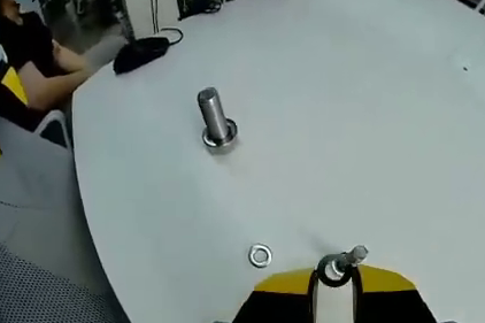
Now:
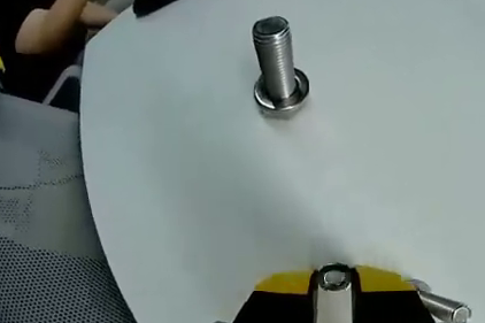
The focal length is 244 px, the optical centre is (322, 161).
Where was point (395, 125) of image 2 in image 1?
[299, 153]
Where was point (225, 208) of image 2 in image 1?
[185, 214]
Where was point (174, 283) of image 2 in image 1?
[149, 268]
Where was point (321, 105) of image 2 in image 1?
[249, 142]
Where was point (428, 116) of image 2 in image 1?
[325, 144]
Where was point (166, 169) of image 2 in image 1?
[145, 190]
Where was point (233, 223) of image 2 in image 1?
[190, 223]
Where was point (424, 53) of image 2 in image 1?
[329, 97]
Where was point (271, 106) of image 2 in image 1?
[214, 144]
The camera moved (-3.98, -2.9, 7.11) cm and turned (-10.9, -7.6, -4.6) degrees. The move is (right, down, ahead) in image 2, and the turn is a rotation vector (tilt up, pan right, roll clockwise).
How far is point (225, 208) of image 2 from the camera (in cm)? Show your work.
In image 1: (185, 214)
Lens distortion: too large to triangulate
Estimated depth ≈ 14.1 cm
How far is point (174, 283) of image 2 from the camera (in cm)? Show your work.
In image 1: (149, 268)
Lens distortion: too large to triangulate
Estimated depth ≈ 12.1 cm
